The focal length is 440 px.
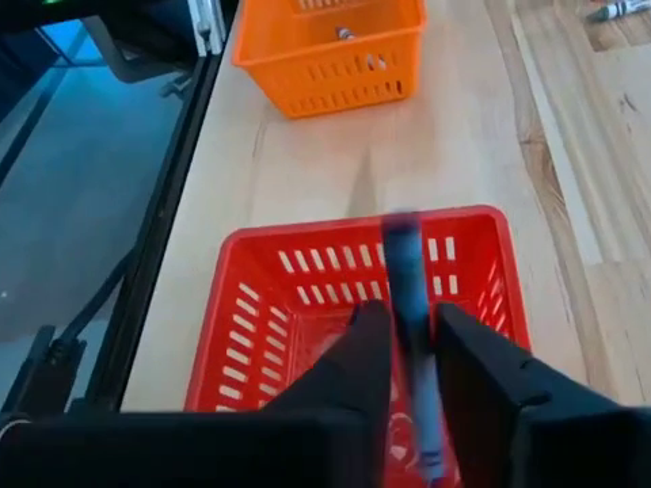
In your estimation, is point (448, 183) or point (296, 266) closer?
point (296, 266)

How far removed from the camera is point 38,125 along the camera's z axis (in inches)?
79.62

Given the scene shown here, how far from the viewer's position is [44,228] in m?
1.643

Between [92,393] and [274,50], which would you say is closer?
[92,393]

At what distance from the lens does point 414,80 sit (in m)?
0.269

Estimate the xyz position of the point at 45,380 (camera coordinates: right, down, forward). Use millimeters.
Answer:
(-121, 60, 206)

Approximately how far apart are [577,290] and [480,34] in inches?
8.11

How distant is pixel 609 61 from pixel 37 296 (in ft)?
5.427

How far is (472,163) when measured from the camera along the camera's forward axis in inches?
9.67

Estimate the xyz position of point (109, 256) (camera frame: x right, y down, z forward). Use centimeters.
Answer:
(-68.1, 4.1, 147.8)

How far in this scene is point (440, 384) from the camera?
9.4 centimetres

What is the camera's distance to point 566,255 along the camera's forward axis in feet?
0.659

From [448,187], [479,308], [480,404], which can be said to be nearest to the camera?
[480,404]

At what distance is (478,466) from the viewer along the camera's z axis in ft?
0.237

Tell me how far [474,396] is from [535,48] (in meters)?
0.286

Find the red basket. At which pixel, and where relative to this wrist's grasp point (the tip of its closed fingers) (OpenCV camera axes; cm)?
[261, 290], offset (-5.1, 0.2, 9.2)

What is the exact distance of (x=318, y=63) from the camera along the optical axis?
0.255 meters

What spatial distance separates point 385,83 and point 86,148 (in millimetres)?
1866
